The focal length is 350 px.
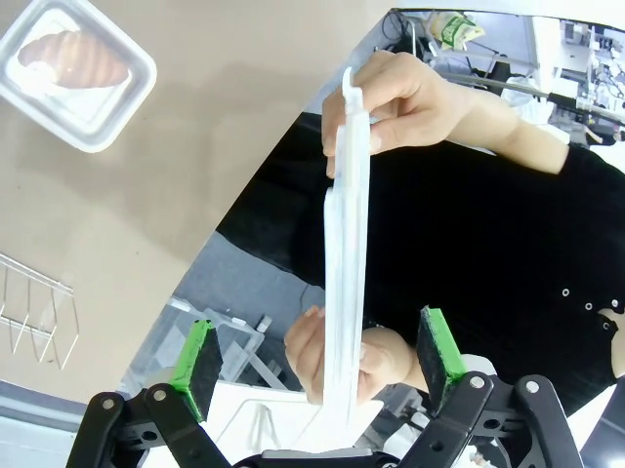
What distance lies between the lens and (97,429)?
0.071 metres

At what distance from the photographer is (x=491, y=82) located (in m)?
1.669

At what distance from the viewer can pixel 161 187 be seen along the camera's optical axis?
478 mm

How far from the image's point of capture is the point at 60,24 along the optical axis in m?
0.285

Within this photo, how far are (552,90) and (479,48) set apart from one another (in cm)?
60.1

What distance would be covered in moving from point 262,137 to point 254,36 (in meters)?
0.168

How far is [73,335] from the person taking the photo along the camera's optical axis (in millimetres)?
451

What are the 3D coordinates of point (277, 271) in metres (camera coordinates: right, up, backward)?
(-0.206, -0.174, -2.050)

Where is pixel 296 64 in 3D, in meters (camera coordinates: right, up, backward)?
(-0.029, 0.297, -0.547)

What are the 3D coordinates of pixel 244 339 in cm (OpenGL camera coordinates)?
(-40.0, -57.2, -199.2)

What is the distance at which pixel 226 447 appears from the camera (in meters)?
0.840

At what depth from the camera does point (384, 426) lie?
292.7 cm

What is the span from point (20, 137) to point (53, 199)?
9.5cm

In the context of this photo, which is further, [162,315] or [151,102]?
[162,315]

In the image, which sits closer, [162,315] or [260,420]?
[260,420]

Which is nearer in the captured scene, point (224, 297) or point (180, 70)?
point (180, 70)

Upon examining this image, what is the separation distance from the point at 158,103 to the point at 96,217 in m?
0.178

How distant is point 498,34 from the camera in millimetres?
1720

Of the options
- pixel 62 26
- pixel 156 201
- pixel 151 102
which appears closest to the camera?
pixel 62 26

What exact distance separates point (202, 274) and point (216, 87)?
1.351m

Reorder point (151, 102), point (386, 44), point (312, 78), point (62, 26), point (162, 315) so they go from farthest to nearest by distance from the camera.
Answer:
point (386, 44), point (162, 315), point (312, 78), point (151, 102), point (62, 26)

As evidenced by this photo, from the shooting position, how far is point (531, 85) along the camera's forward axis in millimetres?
1851

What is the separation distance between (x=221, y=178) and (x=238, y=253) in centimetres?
130.6
